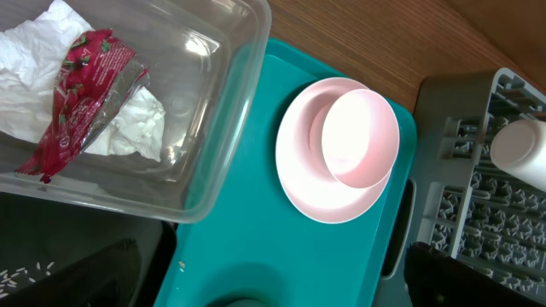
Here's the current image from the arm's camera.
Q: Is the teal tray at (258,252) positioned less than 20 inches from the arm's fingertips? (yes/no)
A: yes
